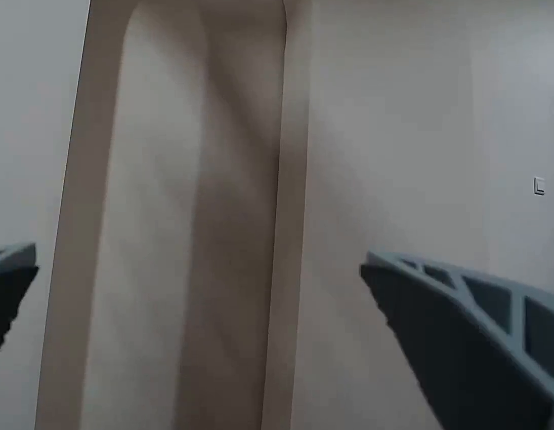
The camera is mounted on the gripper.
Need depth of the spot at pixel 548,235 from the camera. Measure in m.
2.77 m.
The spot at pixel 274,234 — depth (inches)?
73 in.
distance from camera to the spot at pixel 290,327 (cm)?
172 cm.
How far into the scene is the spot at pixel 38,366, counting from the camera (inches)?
50 in.
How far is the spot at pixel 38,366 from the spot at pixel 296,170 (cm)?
101 cm.
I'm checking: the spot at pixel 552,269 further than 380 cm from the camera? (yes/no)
No.
